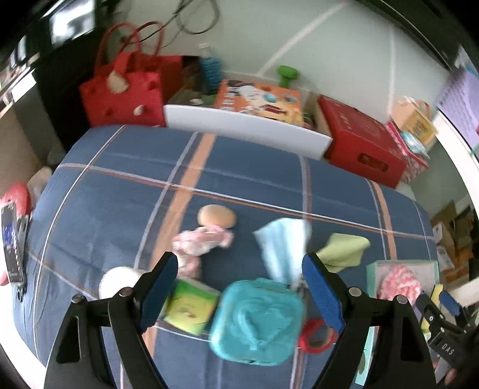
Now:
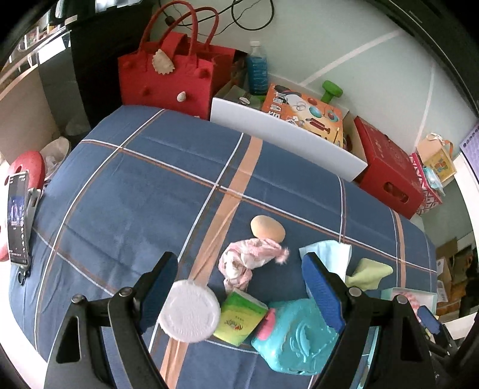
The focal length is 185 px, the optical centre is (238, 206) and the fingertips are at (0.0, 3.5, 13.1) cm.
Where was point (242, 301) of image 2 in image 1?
[190, 288]
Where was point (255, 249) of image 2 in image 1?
[196, 235]
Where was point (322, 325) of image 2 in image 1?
[268, 309]
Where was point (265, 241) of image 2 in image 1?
[210, 228]
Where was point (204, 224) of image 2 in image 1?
[158, 221]
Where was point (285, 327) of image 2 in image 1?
[224, 312]
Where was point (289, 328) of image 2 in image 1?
[228, 313]
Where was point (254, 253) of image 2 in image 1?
[195, 239]
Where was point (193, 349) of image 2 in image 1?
[160, 341]
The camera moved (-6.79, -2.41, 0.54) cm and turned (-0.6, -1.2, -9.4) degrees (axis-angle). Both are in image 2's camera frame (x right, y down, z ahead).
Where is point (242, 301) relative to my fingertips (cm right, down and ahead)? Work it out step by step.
In image 1: (190, 288)
Lens distortion: too large to triangulate
Estimated depth ≈ 18.3 cm
Right of the camera ≈ 0.4 cm
Down from the camera ≈ 10.4 cm
From the fingertips = (right, down, depth) − fingertips = (0.4, 10.4, 18.3) − (0.0, 3.5, 13.1) = (0.4, 6.9, 5.2) cm
Is that point where the fingertips would close? no
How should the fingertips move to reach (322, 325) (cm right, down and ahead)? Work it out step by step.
In image 1: (268, 309)
Lens distortion: too large to triangulate
Estimated depth ≈ 14.0 cm
Right of the camera ≈ 8.3 cm
Down from the camera ≈ 11.8 cm
From the fingertips = (right, down, depth) − fingertips = (8.3, 11.8, 14.0) − (0.0, 3.5, 13.1) = (8.3, 8.3, 0.9) cm
Is that point where the fingertips would close? no
